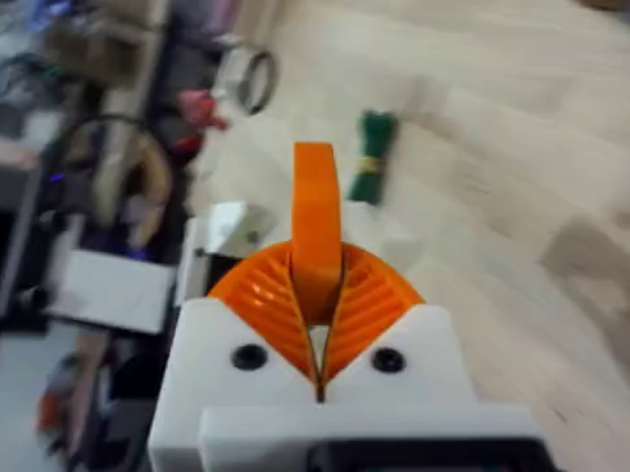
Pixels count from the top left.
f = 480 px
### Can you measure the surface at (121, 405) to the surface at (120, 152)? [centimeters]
about 185.5 cm

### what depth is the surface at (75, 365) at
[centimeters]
about 203.5 cm

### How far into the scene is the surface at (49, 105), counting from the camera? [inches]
about 153.8 in

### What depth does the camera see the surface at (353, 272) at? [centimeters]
about 15.6 cm

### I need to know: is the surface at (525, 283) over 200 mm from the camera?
yes

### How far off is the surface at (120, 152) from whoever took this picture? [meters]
about 2.116 m

